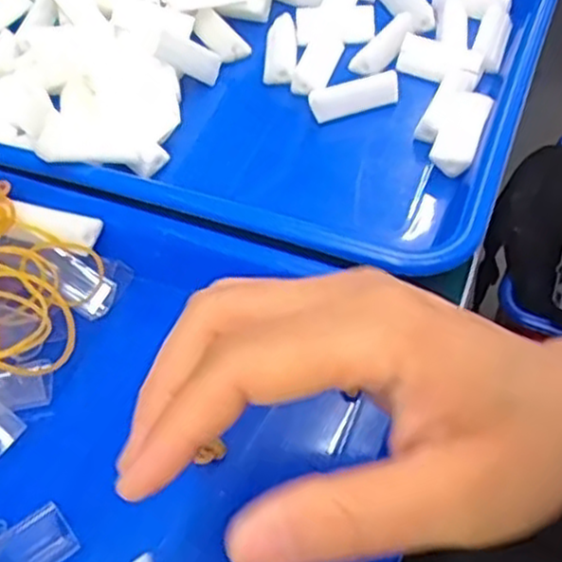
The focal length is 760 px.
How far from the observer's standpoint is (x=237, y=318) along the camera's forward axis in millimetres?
204

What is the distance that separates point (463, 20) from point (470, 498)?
0.328 m

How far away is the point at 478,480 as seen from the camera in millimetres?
186

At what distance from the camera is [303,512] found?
0.600 feet

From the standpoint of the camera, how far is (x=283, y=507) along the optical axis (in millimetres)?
184

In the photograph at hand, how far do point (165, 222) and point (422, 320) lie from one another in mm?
171

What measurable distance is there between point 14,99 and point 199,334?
0.264 m

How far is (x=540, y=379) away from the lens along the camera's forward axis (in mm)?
195

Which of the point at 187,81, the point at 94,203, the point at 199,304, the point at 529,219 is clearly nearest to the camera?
the point at 199,304

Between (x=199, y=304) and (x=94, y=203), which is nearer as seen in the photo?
(x=199, y=304)

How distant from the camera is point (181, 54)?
40.6 cm

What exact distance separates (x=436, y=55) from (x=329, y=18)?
7.1cm

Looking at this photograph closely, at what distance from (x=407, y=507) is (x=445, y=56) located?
11.35 inches

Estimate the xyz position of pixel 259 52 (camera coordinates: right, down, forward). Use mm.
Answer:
(-13, -138, 452)

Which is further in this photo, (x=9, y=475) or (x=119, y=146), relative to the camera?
(x=119, y=146)

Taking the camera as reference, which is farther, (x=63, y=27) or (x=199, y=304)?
(x=63, y=27)

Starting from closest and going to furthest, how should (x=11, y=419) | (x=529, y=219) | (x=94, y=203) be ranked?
(x=11, y=419)
(x=94, y=203)
(x=529, y=219)

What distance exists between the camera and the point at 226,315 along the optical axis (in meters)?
0.206

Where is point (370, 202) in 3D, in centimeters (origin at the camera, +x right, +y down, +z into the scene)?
(4.3, -3.8, 36.2)

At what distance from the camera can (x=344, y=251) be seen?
318 millimetres

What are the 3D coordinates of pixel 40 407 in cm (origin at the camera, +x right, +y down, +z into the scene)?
(-9.6, 5.1, 30.7)

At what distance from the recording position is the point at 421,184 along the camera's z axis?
0.374 m

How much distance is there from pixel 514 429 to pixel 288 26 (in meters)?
0.315
